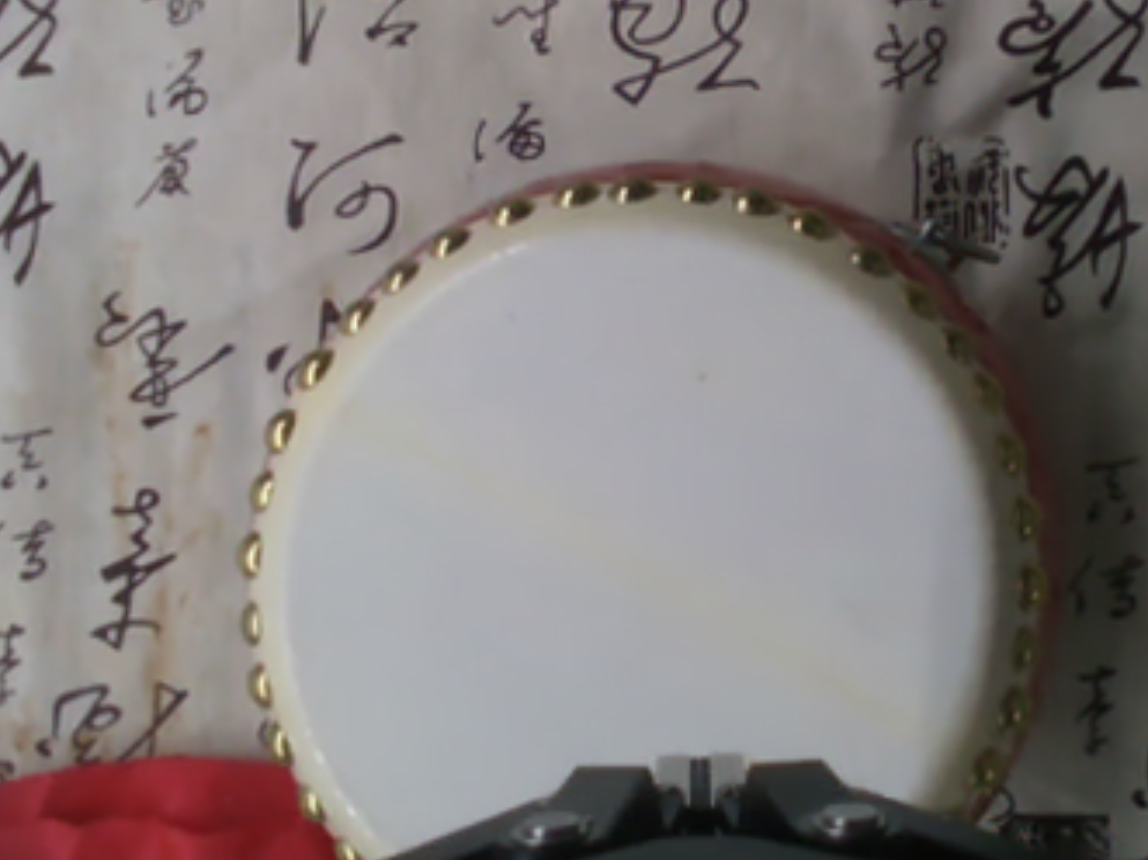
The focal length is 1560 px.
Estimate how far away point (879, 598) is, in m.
0.306
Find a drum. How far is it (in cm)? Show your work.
Pixel: (643, 535)
Endpoints: (247, 538), (1031, 468)
Apparent size = √((1031 − 247)² + (538 − 468)²) = 787 px
True size ≈ 16.1 cm
Depth = focal length × true size ÷ apparent size = 1560 × 16.1 ÷ 787 = 31.9 cm
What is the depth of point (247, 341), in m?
0.439
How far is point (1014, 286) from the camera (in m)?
0.415
